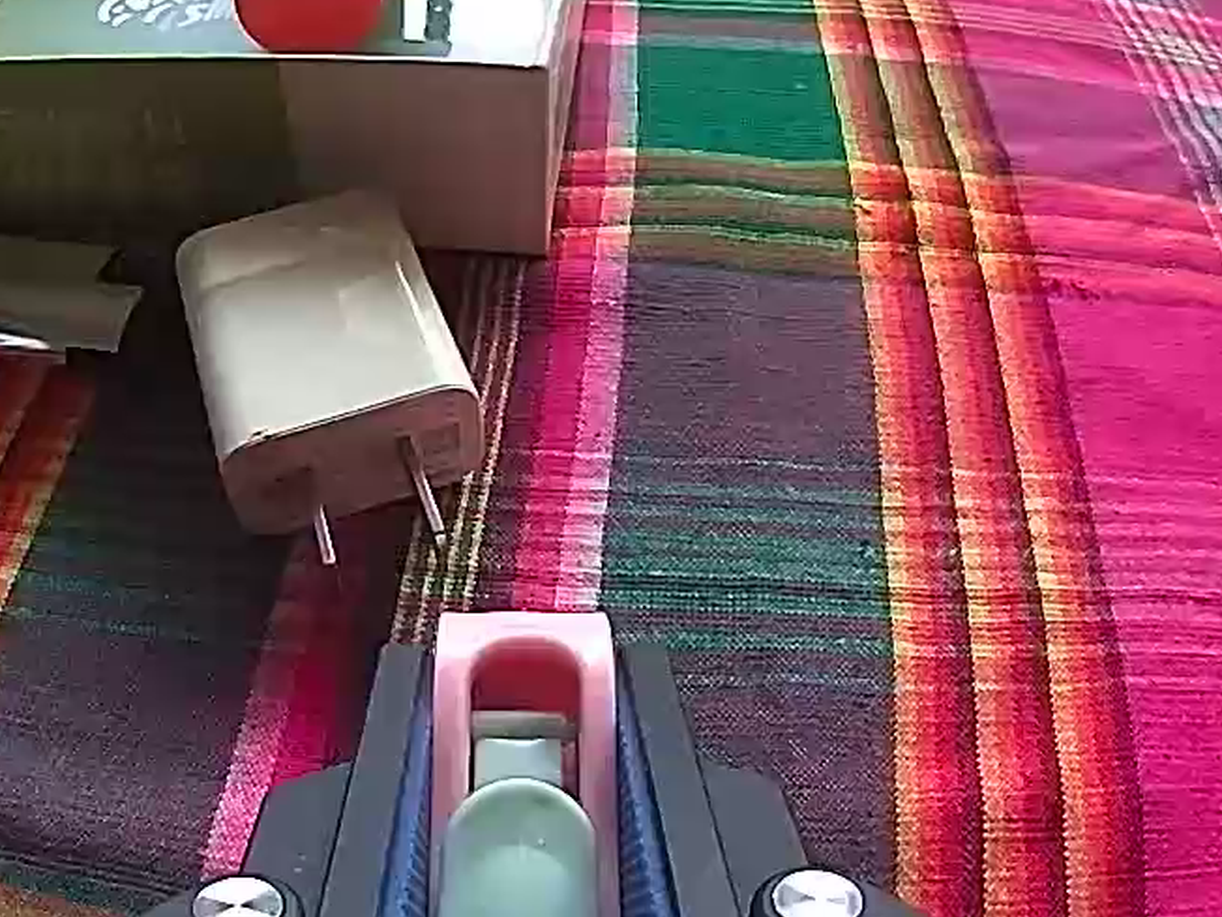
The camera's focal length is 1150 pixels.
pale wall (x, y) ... not in view
can see the pink clip ... yes
distance camera to the white plug adapter ... 14.1cm
